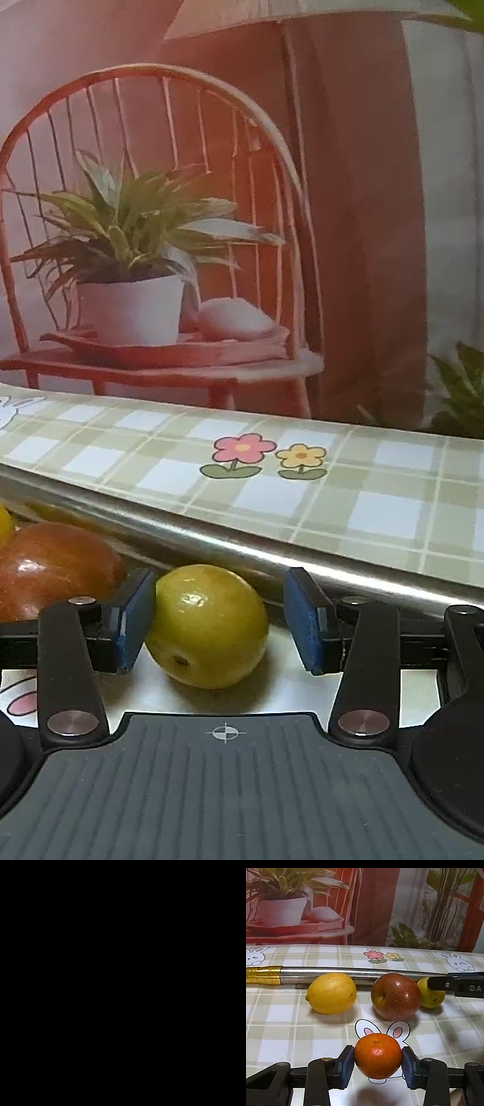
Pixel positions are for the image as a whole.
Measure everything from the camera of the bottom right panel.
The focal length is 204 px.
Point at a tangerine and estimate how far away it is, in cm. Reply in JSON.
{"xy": [378, 1055], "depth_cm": 13.0}
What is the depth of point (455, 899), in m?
0.60
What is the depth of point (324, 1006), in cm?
24.1
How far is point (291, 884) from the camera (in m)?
0.45
